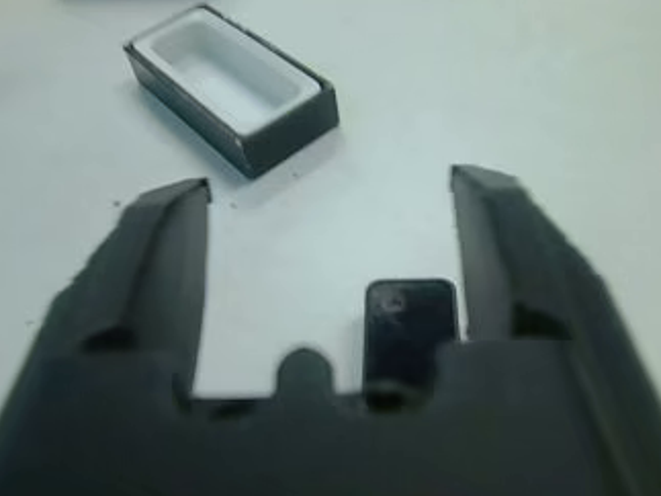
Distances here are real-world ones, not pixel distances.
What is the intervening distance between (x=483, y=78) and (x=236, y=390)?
0.180 m

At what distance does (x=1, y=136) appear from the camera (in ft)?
0.959

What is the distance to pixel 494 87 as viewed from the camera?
27.3 centimetres

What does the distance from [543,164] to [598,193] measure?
0.024 meters

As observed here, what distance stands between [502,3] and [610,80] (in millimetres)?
81

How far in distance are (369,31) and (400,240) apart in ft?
0.467

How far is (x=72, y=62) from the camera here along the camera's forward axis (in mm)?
327

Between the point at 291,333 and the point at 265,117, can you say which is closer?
the point at 291,333

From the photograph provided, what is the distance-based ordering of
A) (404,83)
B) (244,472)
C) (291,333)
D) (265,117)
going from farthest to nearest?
(404,83)
(265,117)
(291,333)
(244,472)

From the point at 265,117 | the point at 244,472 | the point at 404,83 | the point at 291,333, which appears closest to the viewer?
the point at 244,472

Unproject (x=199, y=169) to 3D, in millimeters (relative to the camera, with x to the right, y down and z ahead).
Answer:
(-57, -34, 260)

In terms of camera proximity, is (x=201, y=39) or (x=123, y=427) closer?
(x=123, y=427)

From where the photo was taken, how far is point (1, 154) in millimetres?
283

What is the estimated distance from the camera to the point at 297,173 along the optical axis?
0.252 metres

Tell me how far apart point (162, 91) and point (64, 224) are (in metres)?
0.078

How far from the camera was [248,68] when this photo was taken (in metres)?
0.281

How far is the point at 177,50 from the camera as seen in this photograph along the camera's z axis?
29.9cm

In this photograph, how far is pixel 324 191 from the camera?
9.59 inches

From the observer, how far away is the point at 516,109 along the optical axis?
0.860 feet

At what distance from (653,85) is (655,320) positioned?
12.2cm

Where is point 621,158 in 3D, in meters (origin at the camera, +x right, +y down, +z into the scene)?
(0.114, -0.035, 0.237)

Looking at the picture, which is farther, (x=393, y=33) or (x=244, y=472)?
(x=393, y=33)

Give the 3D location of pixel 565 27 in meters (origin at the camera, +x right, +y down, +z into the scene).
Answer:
(0.116, -0.109, 0.295)
